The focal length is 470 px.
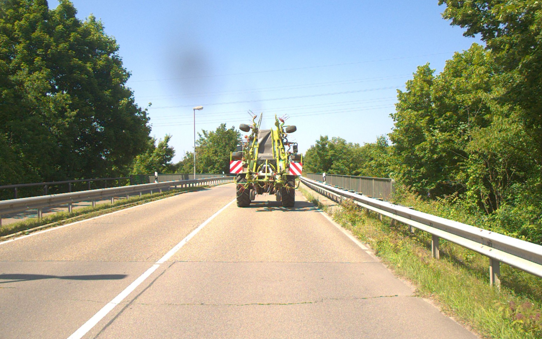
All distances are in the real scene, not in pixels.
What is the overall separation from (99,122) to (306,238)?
78.1 ft

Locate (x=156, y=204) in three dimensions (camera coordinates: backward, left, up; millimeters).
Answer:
(-18967, 4641, -1357)

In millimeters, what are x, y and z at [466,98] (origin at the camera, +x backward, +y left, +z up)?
(-16954, -7113, 2466)

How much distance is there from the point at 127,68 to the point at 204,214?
2049 cm

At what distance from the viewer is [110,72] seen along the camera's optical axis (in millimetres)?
29650

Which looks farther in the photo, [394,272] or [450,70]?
[450,70]

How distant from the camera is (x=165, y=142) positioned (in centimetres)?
5229

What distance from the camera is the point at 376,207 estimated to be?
11.2 metres

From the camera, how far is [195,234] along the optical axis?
10421 millimetres

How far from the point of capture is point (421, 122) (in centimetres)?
1741

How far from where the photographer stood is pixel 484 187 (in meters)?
18.6

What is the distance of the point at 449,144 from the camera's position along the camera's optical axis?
1664cm

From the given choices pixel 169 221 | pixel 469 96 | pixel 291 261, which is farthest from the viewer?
pixel 469 96

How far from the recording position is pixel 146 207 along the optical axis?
686 inches

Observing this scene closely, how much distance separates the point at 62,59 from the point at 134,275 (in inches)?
875

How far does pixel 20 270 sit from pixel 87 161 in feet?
74.2

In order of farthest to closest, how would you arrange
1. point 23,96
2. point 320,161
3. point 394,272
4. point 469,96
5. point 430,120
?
point 320,161 → point 23,96 → point 430,120 → point 469,96 → point 394,272

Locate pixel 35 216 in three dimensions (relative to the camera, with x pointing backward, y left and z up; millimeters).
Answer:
(-13960, 6978, -1326)

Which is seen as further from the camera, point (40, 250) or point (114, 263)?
point (40, 250)

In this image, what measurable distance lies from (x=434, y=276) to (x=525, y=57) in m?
5.12

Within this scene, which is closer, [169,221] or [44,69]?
[169,221]

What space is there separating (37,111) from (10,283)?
18.4 meters

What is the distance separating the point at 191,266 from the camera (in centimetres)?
702
